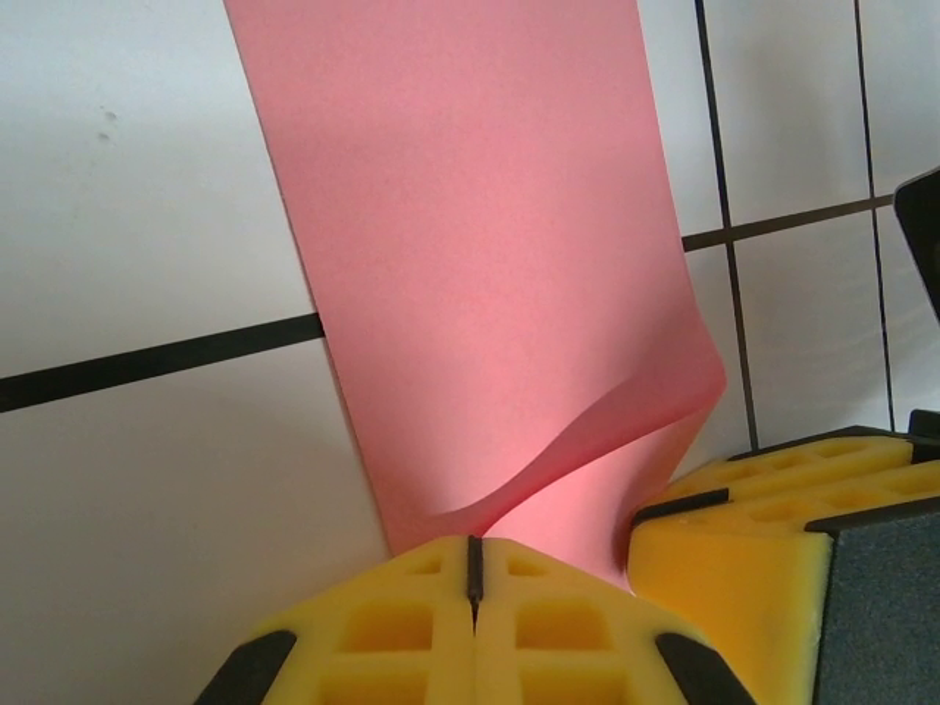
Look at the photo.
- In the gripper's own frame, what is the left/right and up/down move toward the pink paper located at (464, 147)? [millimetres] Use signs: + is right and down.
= (-2, -59)
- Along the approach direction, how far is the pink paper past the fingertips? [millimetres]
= 44
